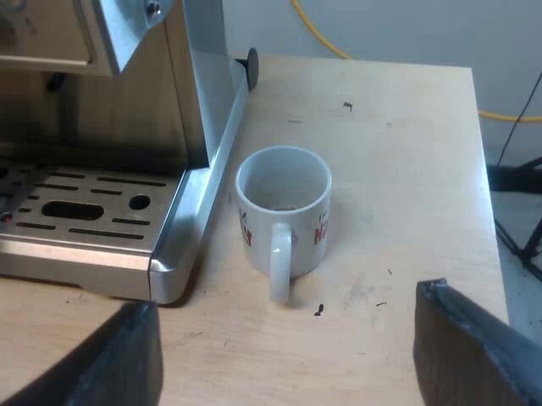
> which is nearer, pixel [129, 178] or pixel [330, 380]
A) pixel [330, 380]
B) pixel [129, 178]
A
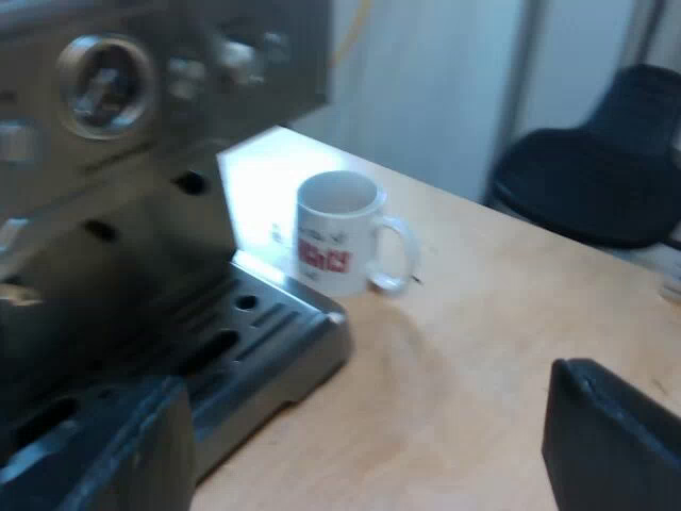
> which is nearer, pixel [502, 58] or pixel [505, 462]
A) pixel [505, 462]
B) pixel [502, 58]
A
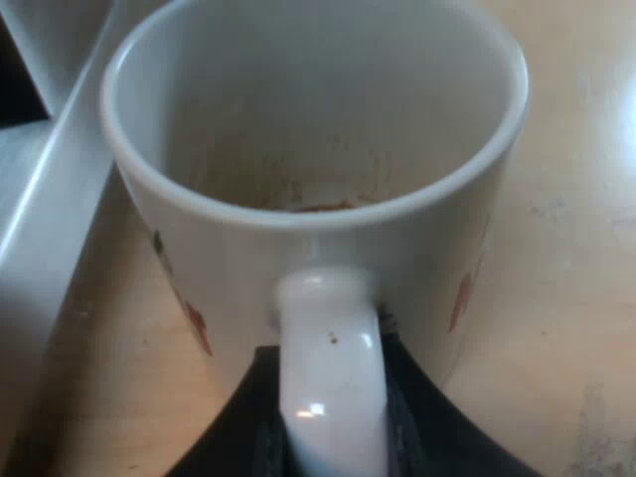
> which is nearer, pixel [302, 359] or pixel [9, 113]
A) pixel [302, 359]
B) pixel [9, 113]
A
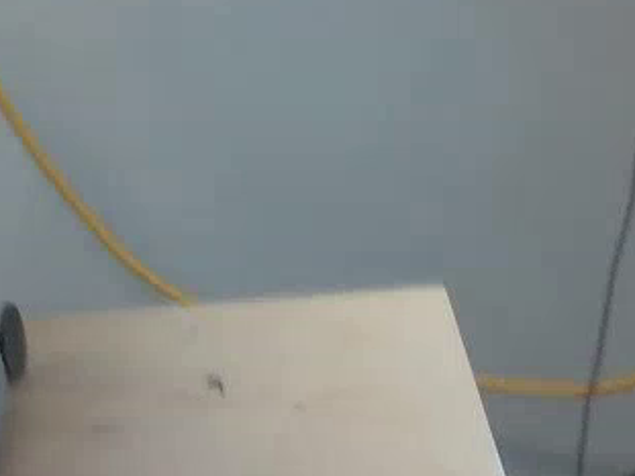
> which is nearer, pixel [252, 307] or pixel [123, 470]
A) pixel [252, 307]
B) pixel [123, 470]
B
